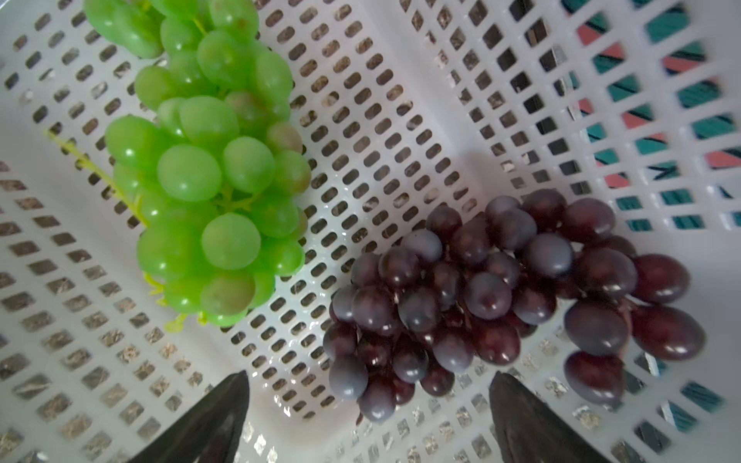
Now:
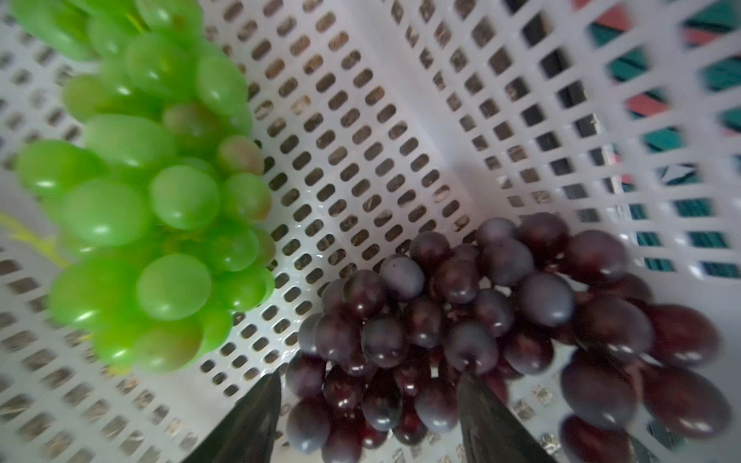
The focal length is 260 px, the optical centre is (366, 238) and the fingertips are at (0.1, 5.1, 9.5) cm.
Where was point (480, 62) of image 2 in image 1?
[489, 61]
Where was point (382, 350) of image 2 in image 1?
[409, 308]
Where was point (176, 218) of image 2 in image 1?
[242, 179]
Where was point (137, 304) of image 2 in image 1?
[203, 255]
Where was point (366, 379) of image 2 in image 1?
[394, 339]
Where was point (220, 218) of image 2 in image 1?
[270, 189]
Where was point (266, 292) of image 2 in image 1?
[300, 263]
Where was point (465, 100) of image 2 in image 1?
[475, 94]
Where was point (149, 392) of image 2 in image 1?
[185, 360]
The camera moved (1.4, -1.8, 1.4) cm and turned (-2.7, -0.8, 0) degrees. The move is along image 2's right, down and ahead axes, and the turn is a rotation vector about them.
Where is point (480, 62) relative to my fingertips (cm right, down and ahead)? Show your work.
Same point in image 1: (489, 61)
Lens distortion: small, but non-square pixels can throw off triangulation
Depth by eye ≈ 10.0 cm
Right of the camera ≈ 4.4 cm
Down from the camera ≈ -6.3 cm
Offset = (right, down, depth) − fingertips = (4.4, -6.3, 10.0) − (0.1, 5.1, 9.5) = (4.3, -11.4, 0.5) cm
If I closed now, would that point be between the fingertips? no
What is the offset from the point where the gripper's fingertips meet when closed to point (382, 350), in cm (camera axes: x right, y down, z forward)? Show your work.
Same point in image 1: (409, 308)
Lens distortion: small
Corrected for the turn = (409, 308) rotated by (2.7, 0.8, 0) degrees = (412, 295)
Disparity in y = 295 − 350 = -55 px
Pixels from centre = 295 − 238 = 57 px
Depth = (focal length × move down − pixels from centre × move ahead) / disparity = (260 × (-1.8) − 57 × 1.4) / (-55) = (-468 − 79.8) / (-55) = -547.8 / (-55) = 10.0 cm
Right of the camera ≈ 0.6 cm
Down from the camera ≈ 4.0 cm
Offset = (right, down, depth) − fingertips = (0.6, 4.0, 10.0) − (0.1, 5.1, 9.5) = (0.5, -1.1, 0.5) cm
If I closed now, would that point be between the fingertips? maybe
